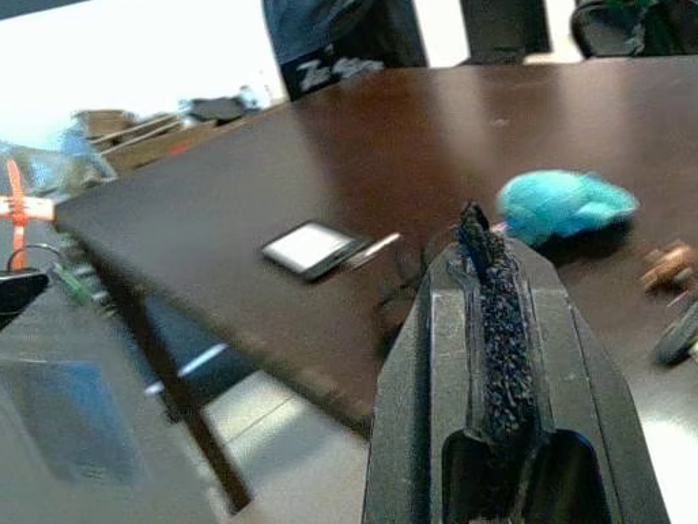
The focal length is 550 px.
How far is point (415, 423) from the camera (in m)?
0.069
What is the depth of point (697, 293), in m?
0.333
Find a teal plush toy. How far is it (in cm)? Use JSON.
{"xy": [543, 203], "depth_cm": 40.6}
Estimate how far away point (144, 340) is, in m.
0.870
